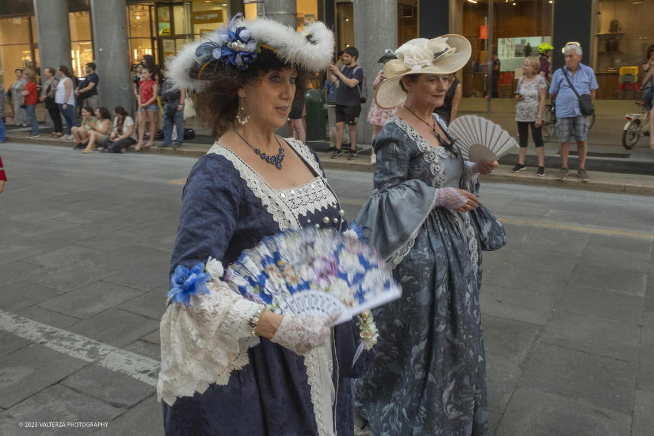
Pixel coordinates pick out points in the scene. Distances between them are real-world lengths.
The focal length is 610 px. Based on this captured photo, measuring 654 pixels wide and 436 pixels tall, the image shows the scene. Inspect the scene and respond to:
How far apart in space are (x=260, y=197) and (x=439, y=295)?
3.97 feet

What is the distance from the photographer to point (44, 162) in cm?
1236

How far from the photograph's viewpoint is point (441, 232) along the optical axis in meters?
2.85

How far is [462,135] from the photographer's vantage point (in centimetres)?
304

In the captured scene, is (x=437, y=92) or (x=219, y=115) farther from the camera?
(x=437, y=92)

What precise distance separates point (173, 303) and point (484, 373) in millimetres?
1796

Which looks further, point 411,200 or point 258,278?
point 411,200

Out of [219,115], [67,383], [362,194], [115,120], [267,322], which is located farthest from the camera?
[115,120]

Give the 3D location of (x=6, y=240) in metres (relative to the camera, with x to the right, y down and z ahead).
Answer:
(-3.43, 0.24, 6.46)

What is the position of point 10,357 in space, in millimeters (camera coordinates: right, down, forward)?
(-2013, 888, 3844)

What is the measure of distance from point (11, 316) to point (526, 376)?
11.9 ft

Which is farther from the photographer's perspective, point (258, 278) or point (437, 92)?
point (437, 92)

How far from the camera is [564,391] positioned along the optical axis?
133 inches

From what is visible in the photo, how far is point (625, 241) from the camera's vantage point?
616cm

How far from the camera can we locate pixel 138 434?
119 inches

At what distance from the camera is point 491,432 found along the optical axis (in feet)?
9.96

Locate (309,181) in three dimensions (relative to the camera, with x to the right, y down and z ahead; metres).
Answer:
(-0.06, -0.13, 2.12)

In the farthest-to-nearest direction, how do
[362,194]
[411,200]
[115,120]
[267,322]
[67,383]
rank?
[115,120], [362,194], [67,383], [411,200], [267,322]

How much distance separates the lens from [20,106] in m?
17.1

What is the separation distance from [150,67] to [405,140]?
11.9 m

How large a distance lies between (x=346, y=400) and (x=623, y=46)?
638 inches

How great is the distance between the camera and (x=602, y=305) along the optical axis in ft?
15.0

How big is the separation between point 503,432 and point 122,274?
360 cm
